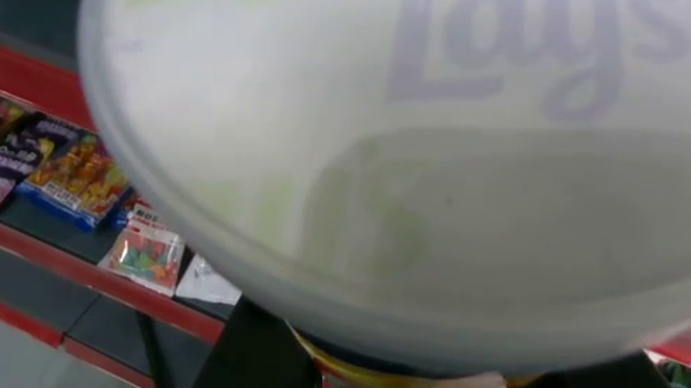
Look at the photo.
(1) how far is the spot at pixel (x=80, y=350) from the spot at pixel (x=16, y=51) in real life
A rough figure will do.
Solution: Around 35 inches.
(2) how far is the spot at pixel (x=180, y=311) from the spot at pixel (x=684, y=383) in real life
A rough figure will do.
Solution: Around 26 inches.
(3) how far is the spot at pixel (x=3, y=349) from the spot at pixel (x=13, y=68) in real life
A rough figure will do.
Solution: Around 39 inches.
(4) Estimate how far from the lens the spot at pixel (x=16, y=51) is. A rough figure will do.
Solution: Around 14 inches.
